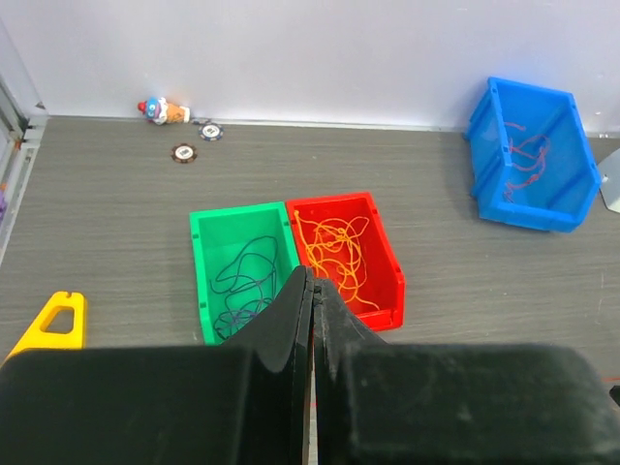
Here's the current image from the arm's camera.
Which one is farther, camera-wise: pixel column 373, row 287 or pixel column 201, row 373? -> pixel column 373, row 287
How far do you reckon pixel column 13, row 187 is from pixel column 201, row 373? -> 28.3 inches
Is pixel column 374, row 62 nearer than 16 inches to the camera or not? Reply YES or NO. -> NO
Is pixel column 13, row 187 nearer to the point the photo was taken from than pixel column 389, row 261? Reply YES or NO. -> NO
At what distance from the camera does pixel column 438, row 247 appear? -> 25.1 inches
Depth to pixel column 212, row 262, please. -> 22.5 inches
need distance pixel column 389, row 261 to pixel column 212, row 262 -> 9.3 inches
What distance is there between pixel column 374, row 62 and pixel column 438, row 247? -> 12.3 inches
